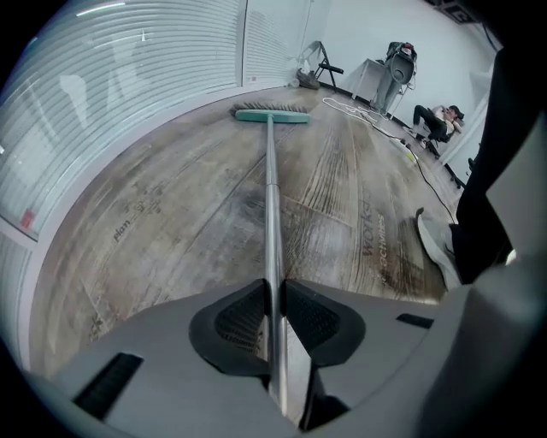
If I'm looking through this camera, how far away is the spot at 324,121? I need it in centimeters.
44
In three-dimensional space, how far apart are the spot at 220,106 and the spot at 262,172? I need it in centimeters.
46
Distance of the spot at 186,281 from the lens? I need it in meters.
0.13
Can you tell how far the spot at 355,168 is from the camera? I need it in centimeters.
28
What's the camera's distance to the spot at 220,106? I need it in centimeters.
41
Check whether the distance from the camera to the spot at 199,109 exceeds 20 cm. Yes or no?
Yes.
